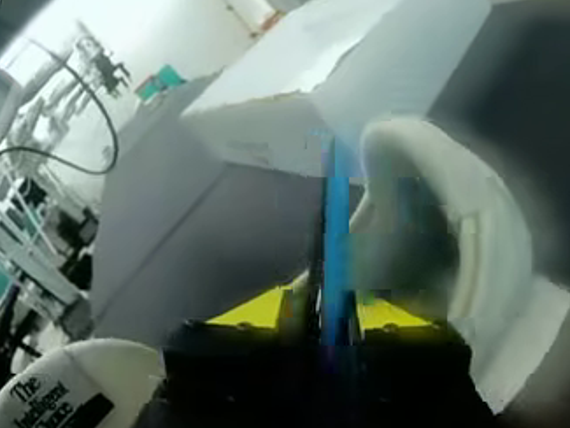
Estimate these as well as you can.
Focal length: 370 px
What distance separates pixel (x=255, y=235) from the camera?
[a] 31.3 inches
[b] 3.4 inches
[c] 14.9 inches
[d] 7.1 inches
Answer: c
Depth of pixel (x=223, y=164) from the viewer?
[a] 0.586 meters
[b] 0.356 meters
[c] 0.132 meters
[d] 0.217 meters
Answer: a
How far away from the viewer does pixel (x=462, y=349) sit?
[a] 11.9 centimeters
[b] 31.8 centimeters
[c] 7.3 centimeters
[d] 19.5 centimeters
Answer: c
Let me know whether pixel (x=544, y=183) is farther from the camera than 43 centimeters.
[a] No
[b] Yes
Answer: a
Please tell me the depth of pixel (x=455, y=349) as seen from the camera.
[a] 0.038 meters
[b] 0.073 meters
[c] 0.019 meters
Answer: b
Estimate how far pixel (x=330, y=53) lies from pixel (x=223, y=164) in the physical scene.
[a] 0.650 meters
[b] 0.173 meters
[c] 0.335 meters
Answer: c
